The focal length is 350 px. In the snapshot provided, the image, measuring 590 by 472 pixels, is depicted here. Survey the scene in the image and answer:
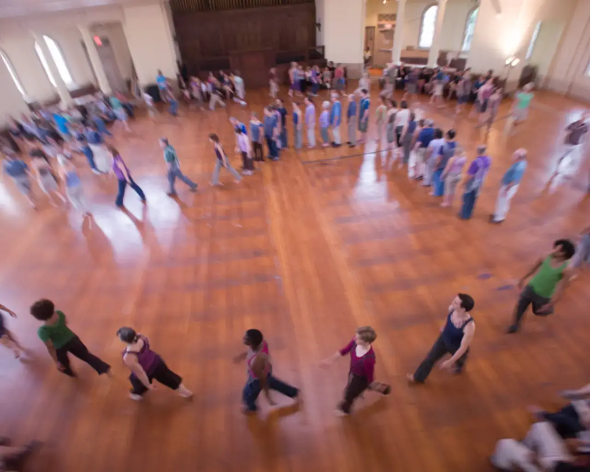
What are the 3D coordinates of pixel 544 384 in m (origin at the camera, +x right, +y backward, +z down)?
(2.77, -3.90, 1.65)

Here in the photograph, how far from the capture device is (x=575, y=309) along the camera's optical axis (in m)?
4.75

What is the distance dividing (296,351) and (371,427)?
4.03 feet

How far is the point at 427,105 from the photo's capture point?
1238cm

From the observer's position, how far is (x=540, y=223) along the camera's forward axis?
6.32 m

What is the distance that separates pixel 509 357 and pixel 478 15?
12.4 metres

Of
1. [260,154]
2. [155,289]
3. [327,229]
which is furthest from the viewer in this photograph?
[260,154]

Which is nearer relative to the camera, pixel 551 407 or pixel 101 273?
pixel 551 407

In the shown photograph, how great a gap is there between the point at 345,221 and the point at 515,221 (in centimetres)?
308

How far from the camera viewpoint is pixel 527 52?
488 inches

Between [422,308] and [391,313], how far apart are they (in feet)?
1.47

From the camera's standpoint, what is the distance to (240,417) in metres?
3.81

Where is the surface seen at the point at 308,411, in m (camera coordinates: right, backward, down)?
(0.14, -3.81, 1.91)

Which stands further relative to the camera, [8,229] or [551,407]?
[8,229]

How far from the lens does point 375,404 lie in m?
3.86

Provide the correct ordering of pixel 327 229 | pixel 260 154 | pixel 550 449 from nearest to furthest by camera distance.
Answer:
pixel 550 449, pixel 327 229, pixel 260 154

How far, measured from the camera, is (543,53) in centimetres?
1316

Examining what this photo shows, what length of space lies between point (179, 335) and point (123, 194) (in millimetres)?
4029

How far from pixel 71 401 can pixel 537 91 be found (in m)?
16.6

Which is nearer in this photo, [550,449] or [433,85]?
[550,449]

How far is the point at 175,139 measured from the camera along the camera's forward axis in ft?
35.5

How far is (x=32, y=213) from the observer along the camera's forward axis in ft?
25.5

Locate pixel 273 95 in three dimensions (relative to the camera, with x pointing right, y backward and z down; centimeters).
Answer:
(-89, -1427, -571)
